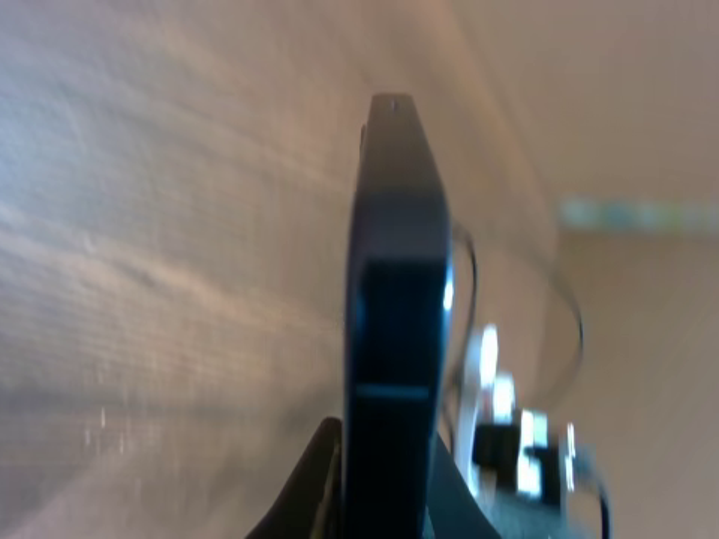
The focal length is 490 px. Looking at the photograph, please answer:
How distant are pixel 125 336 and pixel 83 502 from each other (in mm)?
83

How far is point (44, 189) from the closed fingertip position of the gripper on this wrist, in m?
0.19

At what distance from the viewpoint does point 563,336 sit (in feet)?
3.23

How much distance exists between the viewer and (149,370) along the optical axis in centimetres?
26.1

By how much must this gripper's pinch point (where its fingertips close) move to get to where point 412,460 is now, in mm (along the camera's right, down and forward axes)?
(8, -11, -37)

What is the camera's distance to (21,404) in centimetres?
21.1

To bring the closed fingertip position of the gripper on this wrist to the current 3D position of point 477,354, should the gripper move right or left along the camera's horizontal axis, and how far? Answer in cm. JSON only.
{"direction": "right", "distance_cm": 15.6}

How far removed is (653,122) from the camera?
2.203 feet

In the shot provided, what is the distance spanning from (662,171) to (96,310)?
33.90 inches

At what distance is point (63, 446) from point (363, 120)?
0.31 m

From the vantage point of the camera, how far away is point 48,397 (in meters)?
0.22

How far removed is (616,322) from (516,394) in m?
0.25

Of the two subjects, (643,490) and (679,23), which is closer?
(679,23)

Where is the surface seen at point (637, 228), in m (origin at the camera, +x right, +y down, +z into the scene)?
(0.554, -0.082, 0.967)

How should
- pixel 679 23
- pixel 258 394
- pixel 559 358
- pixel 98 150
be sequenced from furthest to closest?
pixel 559 358 → pixel 679 23 → pixel 258 394 → pixel 98 150

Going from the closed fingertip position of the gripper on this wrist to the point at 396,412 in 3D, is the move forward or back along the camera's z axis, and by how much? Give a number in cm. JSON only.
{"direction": "back", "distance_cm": 3.9}

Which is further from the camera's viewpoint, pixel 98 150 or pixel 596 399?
pixel 596 399

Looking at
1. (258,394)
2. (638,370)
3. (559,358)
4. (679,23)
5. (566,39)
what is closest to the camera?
(258,394)

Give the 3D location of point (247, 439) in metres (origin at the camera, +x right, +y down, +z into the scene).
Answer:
(-0.075, 0.115, 0.328)

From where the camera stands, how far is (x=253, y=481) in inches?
13.21

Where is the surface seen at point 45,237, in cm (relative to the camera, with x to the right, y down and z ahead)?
(-13.9, -1.4, 21.3)

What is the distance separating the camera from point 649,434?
33.82 inches

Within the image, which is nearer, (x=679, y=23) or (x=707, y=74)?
(x=679, y=23)

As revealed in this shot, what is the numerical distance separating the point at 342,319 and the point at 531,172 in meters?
0.56

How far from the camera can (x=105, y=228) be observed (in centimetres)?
23.6

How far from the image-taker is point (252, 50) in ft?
0.99

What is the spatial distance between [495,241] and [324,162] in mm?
406
